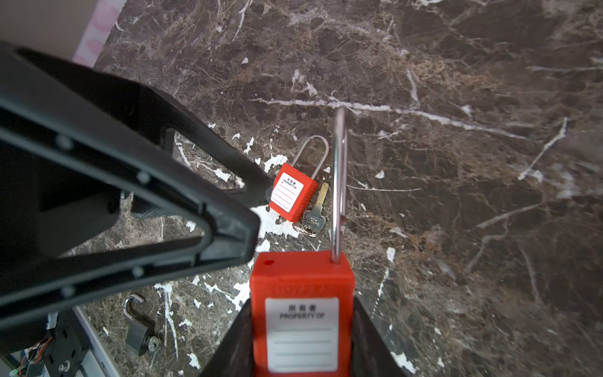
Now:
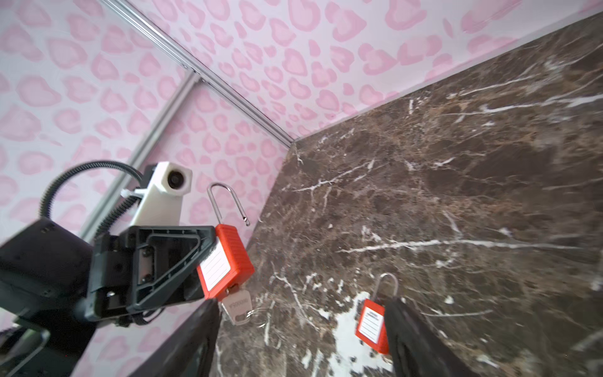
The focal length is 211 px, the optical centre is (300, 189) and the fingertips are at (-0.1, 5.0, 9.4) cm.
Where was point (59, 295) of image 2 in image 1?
out of view
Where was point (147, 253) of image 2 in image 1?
out of view
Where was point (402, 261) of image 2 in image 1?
[338, 126]
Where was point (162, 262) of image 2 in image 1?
out of view
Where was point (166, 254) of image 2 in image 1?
out of view
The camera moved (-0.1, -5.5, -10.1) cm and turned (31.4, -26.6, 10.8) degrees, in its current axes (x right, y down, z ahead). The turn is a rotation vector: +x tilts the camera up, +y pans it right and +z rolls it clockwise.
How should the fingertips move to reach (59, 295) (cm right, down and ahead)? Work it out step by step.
In image 1: out of view, so can't triangulate
Estimated depth: about 19.4 cm
Right of the camera: about -22.2 cm
Down from the camera: about 9.1 cm
From the fingertips = (right, down, depth) - fingertips = (-22.2, 9.1, 19.4) - (-0.1, 5.0, 9.4) = (-22.1, 4.1, 10.0) cm
If I closed now, would that point be between the fingertips? no
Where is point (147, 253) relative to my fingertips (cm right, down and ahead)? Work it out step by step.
In image 1: out of view, so can't triangulate
Estimated depth: about 18.5 cm
Right of the camera: about -13.4 cm
Down from the camera: about 5.2 cm
From the fingertips = (right, down, depth) - fingertips = (-13.4, 5.2, 18.5) - (-0.1, 5.0, 9.4) = (-13.3, 0.2, 9.1) cm
If I closed now, would that point be between the fingertips? no
